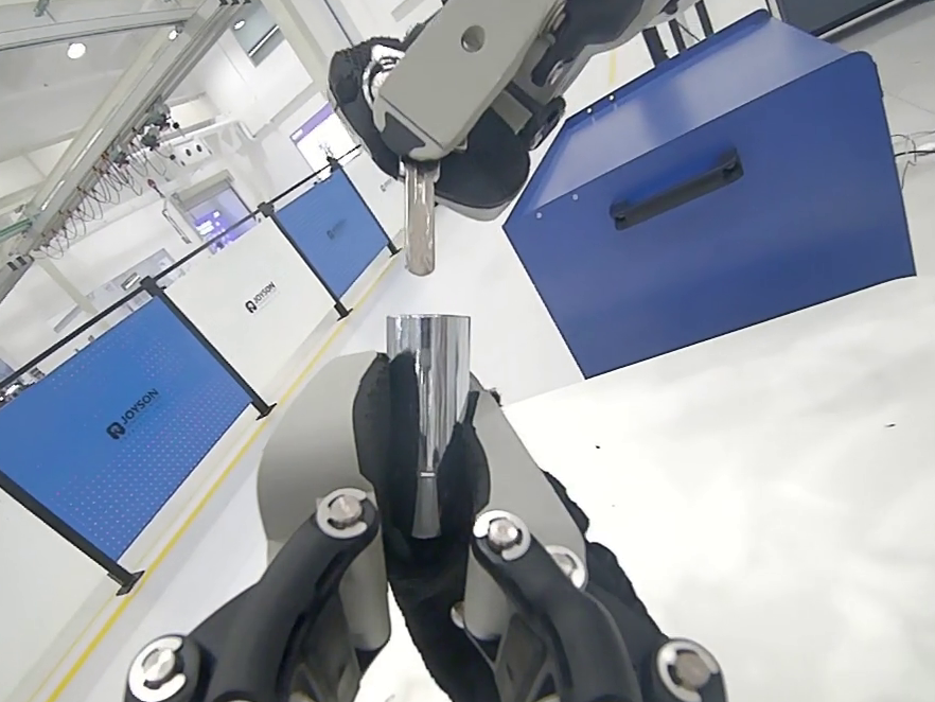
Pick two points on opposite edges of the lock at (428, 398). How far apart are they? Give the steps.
Actual span: about 5.0 cm
Endpoints: (427, 313), (431, 536)
Span in the image = sqrt((431 - 427)^2 + (536 - 313)^2) = 223 px
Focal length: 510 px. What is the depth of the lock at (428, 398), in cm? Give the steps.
Depth = focal length * actual span / span in the image = 510 * 5.0 / 223 = 11.4 cm
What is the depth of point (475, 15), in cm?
11.5
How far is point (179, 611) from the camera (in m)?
2.139
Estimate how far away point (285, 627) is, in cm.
7.3
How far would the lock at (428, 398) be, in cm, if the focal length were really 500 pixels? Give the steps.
Depth = focal length * actual span / span in the image = 500 * 5.0 / 223 = 11.2 cm
